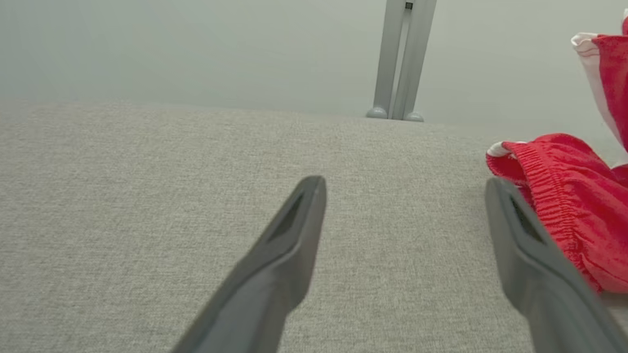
Depth of the gray metal post at pixel (406, 2) from the viewer? Use centimeters.
Answer:
64.1 cm, roughly.
I want to know how far the surface at (260, 196) is from the camera. Use centimeters.
Answer:
Estimated at 29.4 cm.
From this vantage point, how far off is the surface at (82, 207)? Use centimeters.
Answer:
28.3 cm, roughly.
Estimate the distance from the camera to the surface at (63, 182). Use centimeters.
Answer:
I'd estimate 30.6 cm.
At what distance from the camera does the surface at (160, 115) appear? Use centimeters.
Answer:
Roughly 41.0 cm from the viewpoint.
How far are the surface at (63, 182) and the gray metal post at pixel (406, 2) from each other? Use centimeters.
Answer:
I'd say 55.1 cm.
From where the camera is, is the surface at (566, 90) the more distant one compared to the surface at (29, 108)?
Answer:
yes
Quick check: how far is the surface at (137, 82) from the surface at (260, 196)? Use centimeters.
Answer:
Just about 54.0 cm.
